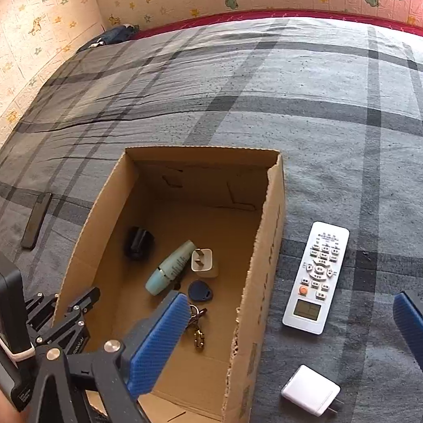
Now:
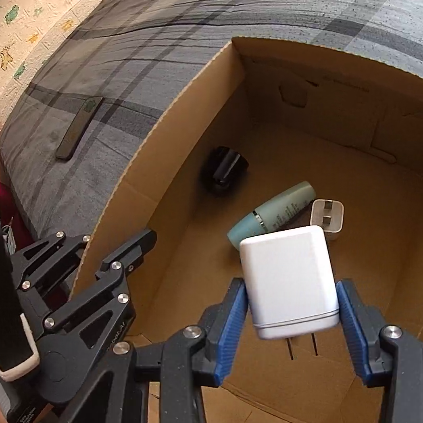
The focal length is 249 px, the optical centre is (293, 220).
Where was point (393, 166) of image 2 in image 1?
[254, 212]
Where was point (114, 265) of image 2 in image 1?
[75, 307]
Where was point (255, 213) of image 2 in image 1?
[159, 268]
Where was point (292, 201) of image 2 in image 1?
[181, 255]
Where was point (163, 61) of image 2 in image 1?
[92, 158]
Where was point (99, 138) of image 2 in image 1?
[54, 229]
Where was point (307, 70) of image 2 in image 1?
[172, 163]
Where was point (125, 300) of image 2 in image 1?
[82, 324]
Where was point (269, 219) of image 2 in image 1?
[168, 271]
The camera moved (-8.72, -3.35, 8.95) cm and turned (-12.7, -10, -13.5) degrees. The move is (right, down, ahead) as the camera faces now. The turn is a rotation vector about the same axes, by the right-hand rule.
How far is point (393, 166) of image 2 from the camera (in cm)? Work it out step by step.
Match in image 1: (254, 212)
Lens distortion: too large to triangulate
Estimated depth ≈ 24.0 cm
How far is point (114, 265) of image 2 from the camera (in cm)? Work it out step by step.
Match in image 1: (75, 307)
Lens distortion: too large to triangulate
Estimated depth ≈ 13.0 cm
